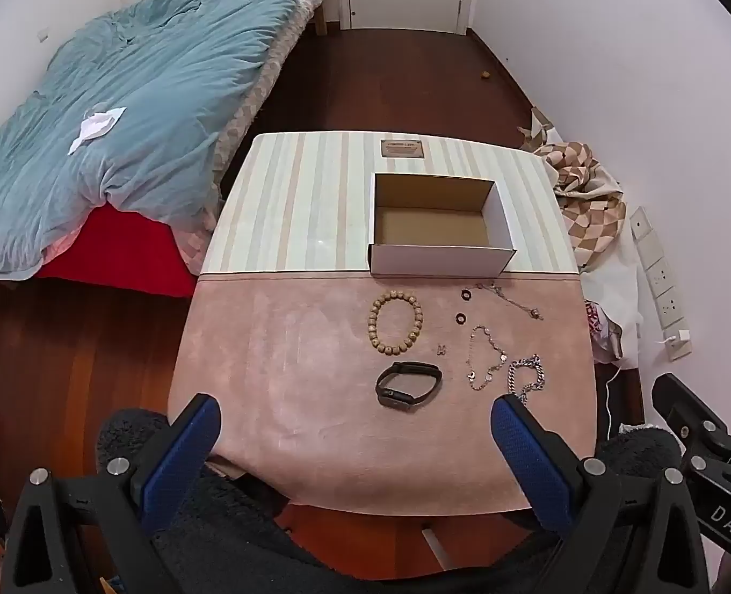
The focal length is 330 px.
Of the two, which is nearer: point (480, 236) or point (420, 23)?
point (480, 236)

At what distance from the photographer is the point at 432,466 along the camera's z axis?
33.1cm

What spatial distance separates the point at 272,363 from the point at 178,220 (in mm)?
305

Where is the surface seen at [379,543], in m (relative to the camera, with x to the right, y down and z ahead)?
(0.039, 0.585, 0.625)

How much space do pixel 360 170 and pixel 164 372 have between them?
76.3cm

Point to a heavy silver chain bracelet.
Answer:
[527, 379]

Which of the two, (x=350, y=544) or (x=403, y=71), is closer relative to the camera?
(x=350, y=544)

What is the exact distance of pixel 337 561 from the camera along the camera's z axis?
60.2cm

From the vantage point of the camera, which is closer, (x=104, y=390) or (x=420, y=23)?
(x=104, y=390)

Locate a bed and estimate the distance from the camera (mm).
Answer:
(163, 106), 419 mm

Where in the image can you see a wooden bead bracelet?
(396, 324)

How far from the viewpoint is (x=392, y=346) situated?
15.53 inches

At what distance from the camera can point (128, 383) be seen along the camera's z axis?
780 mm

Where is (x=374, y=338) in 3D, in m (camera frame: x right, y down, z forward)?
(0.010, 0.050, 0.396)

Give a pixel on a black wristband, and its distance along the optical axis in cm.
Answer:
(409, 384), 37.4 cm

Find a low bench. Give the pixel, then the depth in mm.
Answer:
(287,366), 383 mm

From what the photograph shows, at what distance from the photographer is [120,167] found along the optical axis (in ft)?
1.255

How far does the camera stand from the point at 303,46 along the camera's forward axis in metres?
1.699

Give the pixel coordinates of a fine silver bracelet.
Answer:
(483, 360)

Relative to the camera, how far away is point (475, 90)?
142.5cm

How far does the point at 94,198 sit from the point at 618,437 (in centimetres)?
92.7

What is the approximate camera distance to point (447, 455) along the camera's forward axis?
0.336 m

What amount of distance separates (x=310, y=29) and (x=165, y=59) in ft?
5.975
